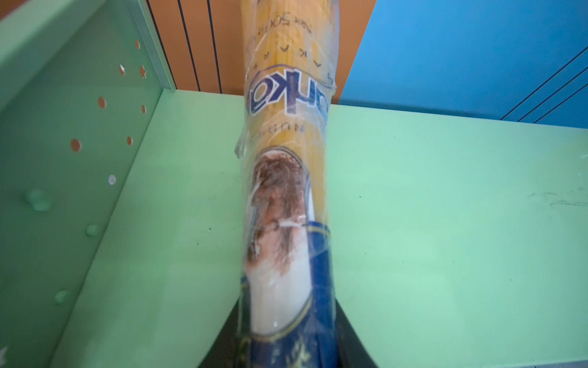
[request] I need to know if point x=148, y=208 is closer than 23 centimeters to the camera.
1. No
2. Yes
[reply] 2
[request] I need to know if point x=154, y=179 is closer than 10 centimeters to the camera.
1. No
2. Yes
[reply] 1
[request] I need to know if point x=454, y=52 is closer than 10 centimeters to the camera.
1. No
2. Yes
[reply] 1
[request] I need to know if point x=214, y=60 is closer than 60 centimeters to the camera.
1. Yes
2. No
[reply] 1
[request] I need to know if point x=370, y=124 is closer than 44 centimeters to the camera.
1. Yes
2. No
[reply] 1
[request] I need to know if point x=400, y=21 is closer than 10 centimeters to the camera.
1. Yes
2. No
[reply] 2
